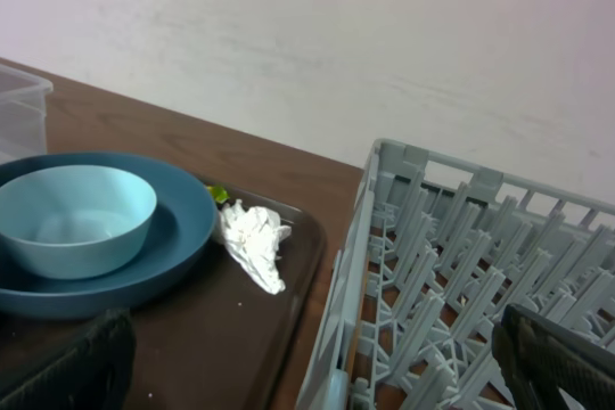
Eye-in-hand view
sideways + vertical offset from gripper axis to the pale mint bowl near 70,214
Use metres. 0.225 metres to the left, 0.081 metres down
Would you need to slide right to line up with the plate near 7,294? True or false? false
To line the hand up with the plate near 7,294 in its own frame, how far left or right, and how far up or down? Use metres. 0.178 metres to the left, 0.067 metres down
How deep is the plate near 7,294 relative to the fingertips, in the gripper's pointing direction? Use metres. 0.100 metres
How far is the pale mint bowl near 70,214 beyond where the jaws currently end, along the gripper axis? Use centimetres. 23.4 centimetres
